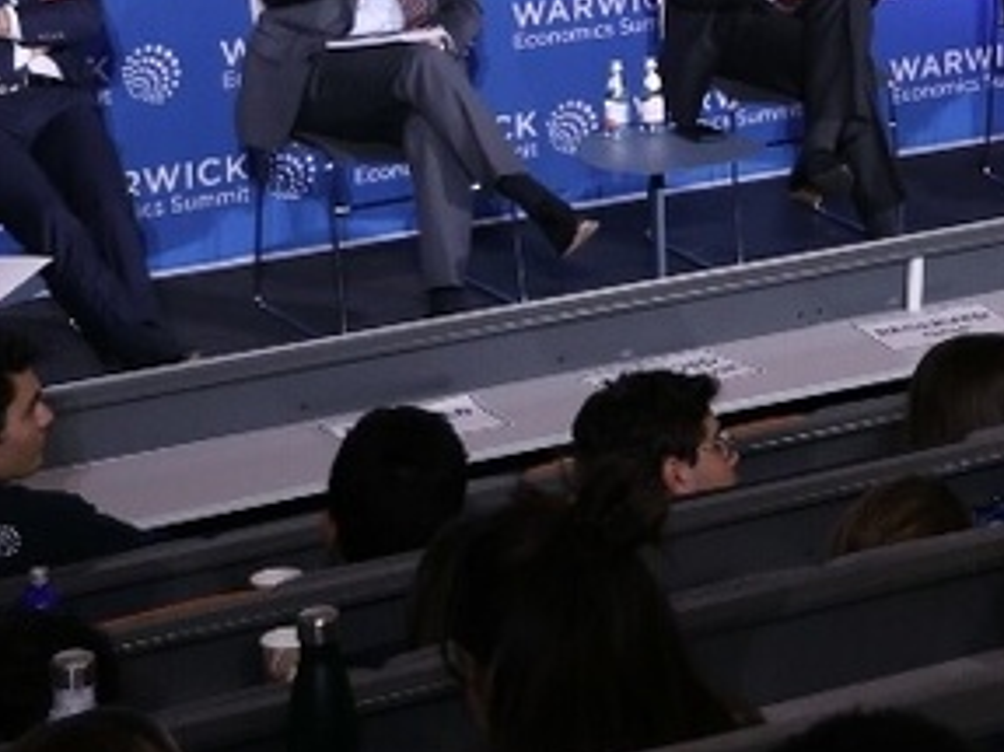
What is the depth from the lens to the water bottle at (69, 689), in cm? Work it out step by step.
Opposite edges: (72, 648), (72, 717)
Real size across the line of sight ≈ 6.8 cm
Size in the image = 717 − 648 = 69 px
Focal length ≈ 3050 px
Distance = focal length × real size / size in the image = 3050 × 6.8 / 69 = 300.6 cm
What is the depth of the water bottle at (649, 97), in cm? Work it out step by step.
Opposite edges: (648, 56), (652, 130)
Real size across the line of sight ≈ 17.3 cm
Size in the image = √((652 − 648)² + (130 − 56)²) = 74 px
Distance = focal length × real size / size in the image = 3050 × 17.3 / 74 = 713.0 cm
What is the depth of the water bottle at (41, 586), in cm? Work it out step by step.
Opposite edges: (39, 565), (39, 612)
Real size across the line of sight ≈ 5.8 cm
Size in the image = 612 − 565 = 47 px
Distance = focal length × real size / size in the image = 3050 × 5.8 / 47 = 376.4 cm
